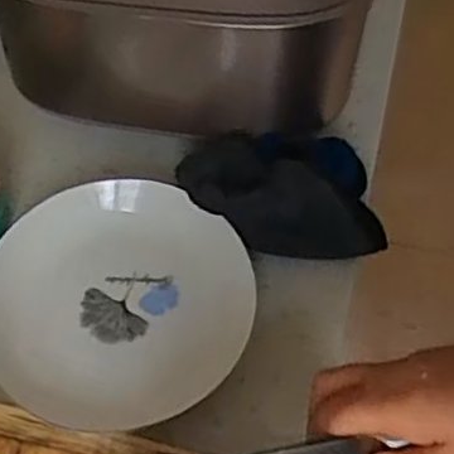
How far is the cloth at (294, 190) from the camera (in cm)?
57.0
